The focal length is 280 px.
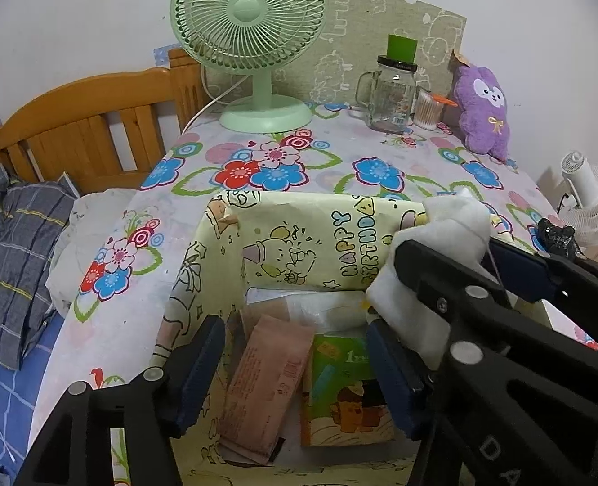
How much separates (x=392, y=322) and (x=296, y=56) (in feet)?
1.28

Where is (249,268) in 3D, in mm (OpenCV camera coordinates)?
(-36, 19, 196)

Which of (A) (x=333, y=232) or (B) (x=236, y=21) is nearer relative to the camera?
(A) (x=333, y=232)

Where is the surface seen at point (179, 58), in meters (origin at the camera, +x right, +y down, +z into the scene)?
(-0.245, -0.386, 0.443)

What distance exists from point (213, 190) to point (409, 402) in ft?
1.02

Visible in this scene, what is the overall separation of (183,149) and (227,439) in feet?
1.32

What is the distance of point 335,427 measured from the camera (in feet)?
0.41

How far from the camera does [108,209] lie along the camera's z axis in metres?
0.42

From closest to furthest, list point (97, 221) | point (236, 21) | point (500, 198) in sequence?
point (236, 21) < point (500, 198) < point (97, 221)

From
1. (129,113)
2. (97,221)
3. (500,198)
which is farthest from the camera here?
(129,113)

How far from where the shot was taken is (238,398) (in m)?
0.15

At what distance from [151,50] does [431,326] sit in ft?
2.30

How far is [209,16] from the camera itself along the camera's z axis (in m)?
0.26

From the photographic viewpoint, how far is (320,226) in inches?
6.56

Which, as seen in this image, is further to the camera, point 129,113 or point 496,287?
point 129,113

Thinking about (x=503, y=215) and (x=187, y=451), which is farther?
(x=503, y=215)

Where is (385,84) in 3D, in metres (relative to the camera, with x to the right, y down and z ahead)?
(0.151, -0.276, 0.410)

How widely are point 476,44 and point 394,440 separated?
2.404ft

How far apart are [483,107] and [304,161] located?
411mm

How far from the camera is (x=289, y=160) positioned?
14.80 inches

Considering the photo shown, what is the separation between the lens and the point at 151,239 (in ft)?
0.86

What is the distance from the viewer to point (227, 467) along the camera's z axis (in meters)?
0.10

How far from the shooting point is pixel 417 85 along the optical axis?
1.704 ft
